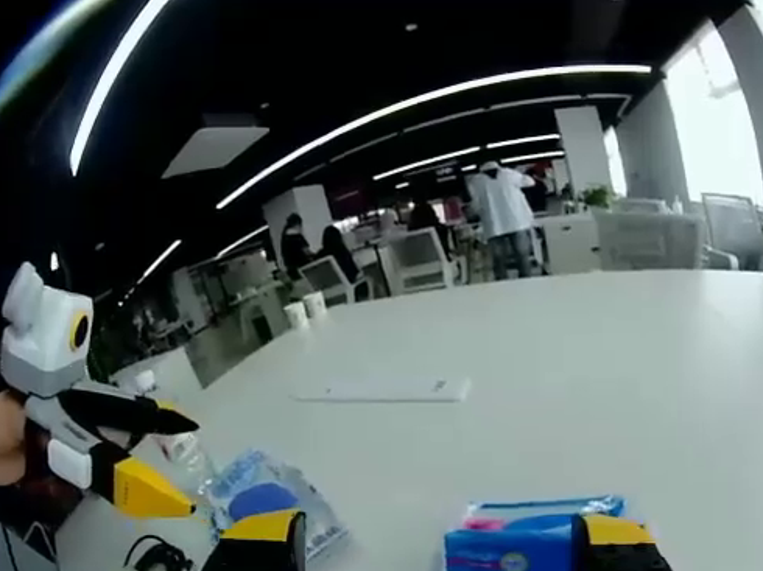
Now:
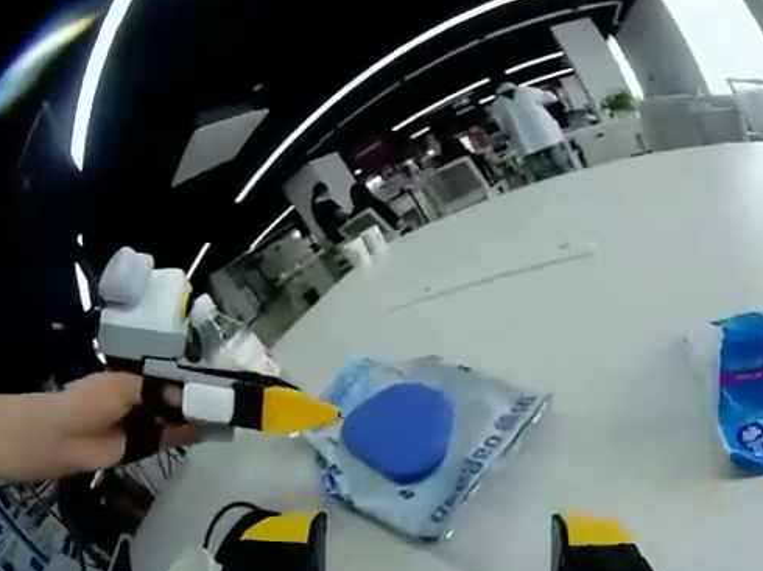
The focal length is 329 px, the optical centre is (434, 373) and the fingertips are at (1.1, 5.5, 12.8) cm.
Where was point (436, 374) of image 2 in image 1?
[296, 486]
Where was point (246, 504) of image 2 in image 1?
[157, 538]
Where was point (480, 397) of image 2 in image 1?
[314, 515]
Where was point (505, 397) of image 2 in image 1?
[327, 521]
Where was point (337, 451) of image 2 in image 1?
[224, 521]
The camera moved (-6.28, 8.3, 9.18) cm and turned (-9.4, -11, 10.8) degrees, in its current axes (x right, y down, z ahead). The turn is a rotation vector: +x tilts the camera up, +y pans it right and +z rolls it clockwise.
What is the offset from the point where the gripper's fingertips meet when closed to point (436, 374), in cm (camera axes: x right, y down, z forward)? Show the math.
Match in image 1: (296, 486)
Lens distortion: too large to triangulate
Estimated depth ≈ 25.4 cm
Right of the camera = (x - centre x) × depth / focal length = (436 - 434) × 25.4 / 329 = 0.2 cm
Down from the camera = (y - centre y) × depth / focal length = (374 - 373) × 25.4 / 329 = 0.1 cm
Offset = (right, down, depth) - fingertips = (0.2, 0.1, 25.4) - (1.1, 5.5, 12.8) = (-0.9, -5.4, 12.6) cm
Between the fingers? no
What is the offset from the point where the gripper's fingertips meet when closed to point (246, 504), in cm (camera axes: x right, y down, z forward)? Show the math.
Match in image 1: (157, 538)
Lens distortion: too large to triangulate
Estimated depth ≈ 22.9 cm
Right of the camera ≈ -15.9 cm
Down from the camera ≈ 11.2 cm
Offset = (right, down, depth) - fingertips = (-15.9, 11.2, 22.9) - (1.1, 5.5, 12.8) = (-17.0, 5.7, 10.1) cm
Between the fingers? no
